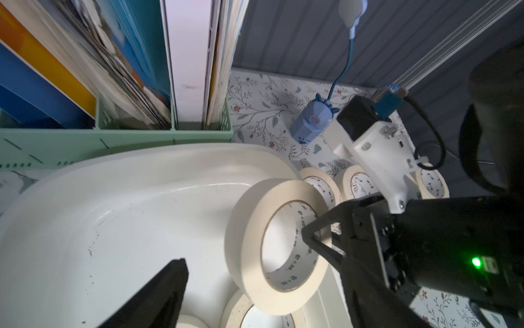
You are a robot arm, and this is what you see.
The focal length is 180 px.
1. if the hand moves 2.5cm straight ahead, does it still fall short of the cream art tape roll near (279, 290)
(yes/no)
yes
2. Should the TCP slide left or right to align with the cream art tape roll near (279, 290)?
right
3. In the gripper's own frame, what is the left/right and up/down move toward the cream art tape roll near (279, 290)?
right by 1.6cm, then down by 8.3cm
